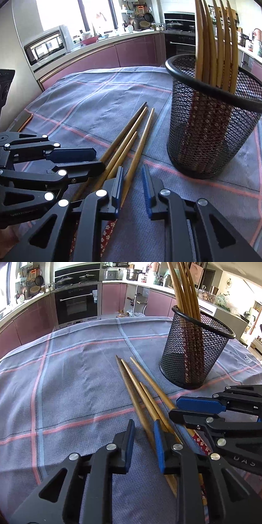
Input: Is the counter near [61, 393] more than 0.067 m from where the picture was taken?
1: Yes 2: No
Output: 1
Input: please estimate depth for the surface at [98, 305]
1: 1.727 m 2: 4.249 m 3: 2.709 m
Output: 1
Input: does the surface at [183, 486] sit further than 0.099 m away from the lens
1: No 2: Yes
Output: 1
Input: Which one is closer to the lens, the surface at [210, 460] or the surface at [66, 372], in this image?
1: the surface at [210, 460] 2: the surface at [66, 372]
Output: 1
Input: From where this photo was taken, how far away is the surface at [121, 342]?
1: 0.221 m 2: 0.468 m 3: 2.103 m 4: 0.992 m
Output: 1
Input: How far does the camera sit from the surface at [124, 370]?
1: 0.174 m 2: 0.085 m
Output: 1
